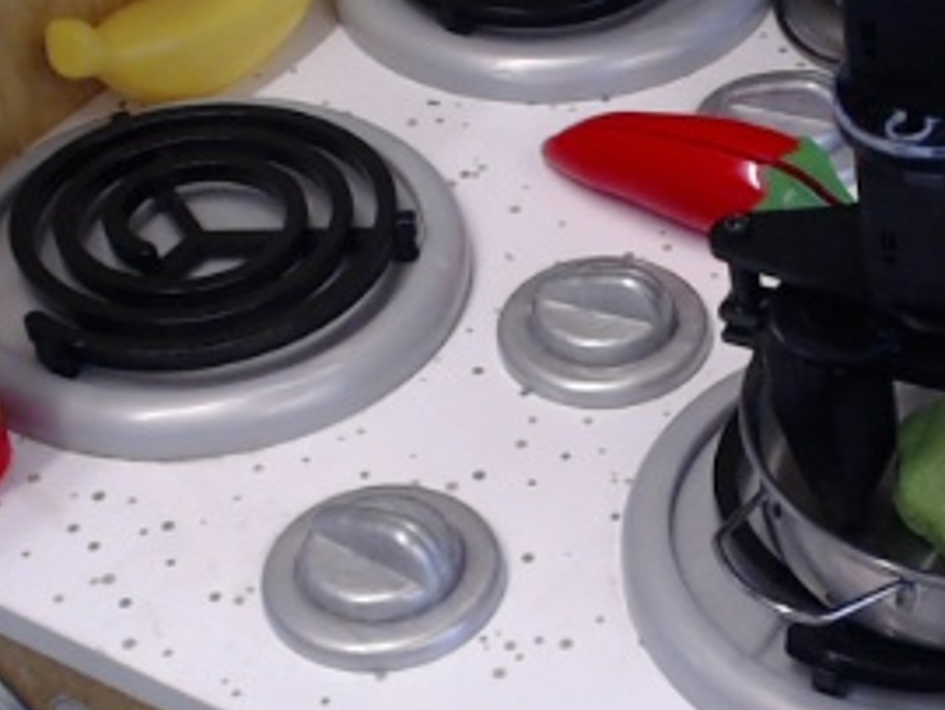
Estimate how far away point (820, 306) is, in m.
0.423
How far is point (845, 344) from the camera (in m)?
0.427
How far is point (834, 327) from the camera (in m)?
0.427
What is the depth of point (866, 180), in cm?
38.3
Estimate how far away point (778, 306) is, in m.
0.426
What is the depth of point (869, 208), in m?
0.388
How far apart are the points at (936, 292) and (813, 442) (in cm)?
5.5
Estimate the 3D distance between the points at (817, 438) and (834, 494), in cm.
1.8
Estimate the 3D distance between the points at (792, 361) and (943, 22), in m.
0.092
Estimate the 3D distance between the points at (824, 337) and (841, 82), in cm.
6.4
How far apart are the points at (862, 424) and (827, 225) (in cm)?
5.1
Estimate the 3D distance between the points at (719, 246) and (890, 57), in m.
0.071
